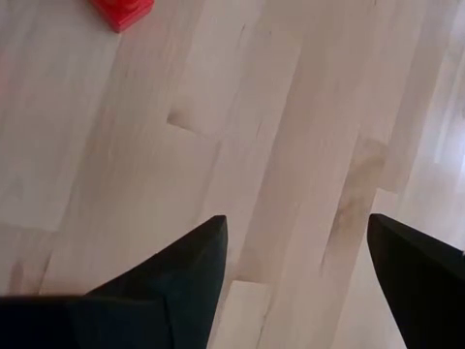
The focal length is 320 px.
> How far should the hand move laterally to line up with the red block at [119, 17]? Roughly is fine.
left by 0.11 meters
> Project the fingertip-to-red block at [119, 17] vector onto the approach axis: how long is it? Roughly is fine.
roughly 0.13 meters
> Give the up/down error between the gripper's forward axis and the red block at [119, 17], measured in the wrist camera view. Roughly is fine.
up by 0.08 meters
